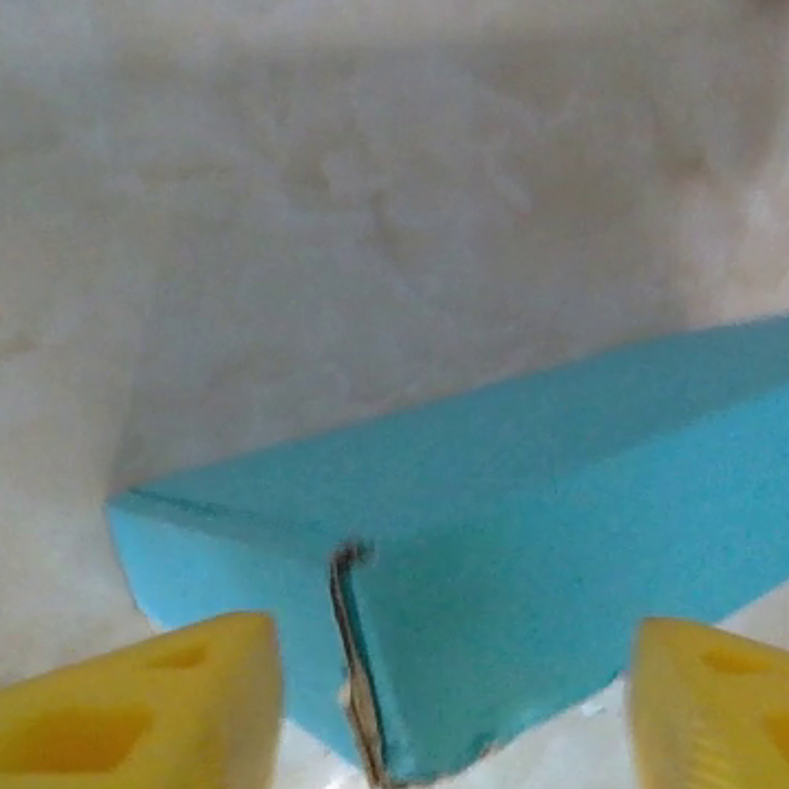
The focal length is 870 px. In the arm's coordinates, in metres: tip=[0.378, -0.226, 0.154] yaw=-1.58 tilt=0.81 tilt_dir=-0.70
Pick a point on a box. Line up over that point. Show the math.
Box: pixel (485, 653)
Going straight down, the gripper lands at: (411, 643)
Error right in the picture ≈ 0.010 m
Error up in the picture ≈ -0.003 m
Picture right, in the arm's axes = (cos(yaw), sin(yaw)) = (cos(-1.58), sin(-1.58)) = (-0.009, -1.000)
Picture up, in the arm's axes = (-sin(yaw), cos(yaw)) = (1.000, -0.009)
Move = error right × picture right + error up × picture up = 0.010 × (-0.009, -1.000) + (-0.003) × (1.000, -0.009) = (-0.003, -0.010) m
New position = tip + move = (0.378, -0.226) + (-0.003, -0.010) = (0.375, -0.236) m
Distance to move = √((-0.003)² + (-0.010)²) = 0.010 m
Lined up before moving (within 0.02 m)? 0.010 < 0.02, so yes
